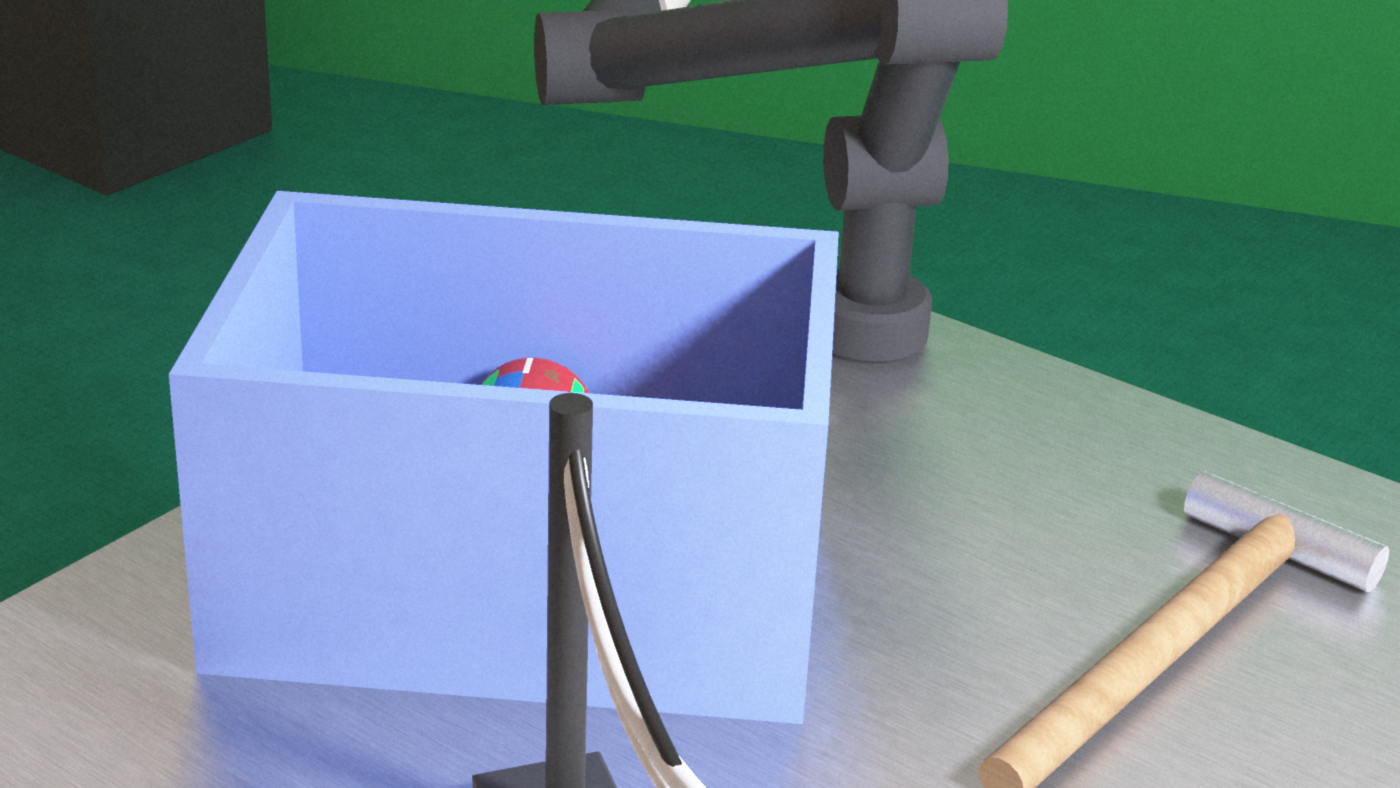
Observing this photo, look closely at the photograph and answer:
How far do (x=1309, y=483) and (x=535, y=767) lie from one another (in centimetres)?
52.5

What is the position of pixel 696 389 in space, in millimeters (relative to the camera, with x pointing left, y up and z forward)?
(2, 2, 1190)

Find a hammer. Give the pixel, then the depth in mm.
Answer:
[1184,619], 1110 mm

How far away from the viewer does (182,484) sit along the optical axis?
1.02m

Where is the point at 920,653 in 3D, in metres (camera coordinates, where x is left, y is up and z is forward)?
(-0.113, -0.133, 1.115)

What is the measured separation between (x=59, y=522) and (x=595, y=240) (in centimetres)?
180.7

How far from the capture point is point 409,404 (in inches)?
38.90

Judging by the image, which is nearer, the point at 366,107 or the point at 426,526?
the point at 426,526

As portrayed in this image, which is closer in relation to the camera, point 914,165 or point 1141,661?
point 1141,661

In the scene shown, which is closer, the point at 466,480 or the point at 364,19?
the point at 466,480

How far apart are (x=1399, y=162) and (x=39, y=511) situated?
2.27 m

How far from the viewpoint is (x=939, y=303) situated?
3.40m

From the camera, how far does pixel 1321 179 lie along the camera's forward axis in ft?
12.17

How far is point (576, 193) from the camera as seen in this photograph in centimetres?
369.0

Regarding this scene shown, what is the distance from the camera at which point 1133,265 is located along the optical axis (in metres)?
3.54

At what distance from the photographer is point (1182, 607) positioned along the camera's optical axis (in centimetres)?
111.6

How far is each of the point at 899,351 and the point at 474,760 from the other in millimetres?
461

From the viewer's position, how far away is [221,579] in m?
1.04
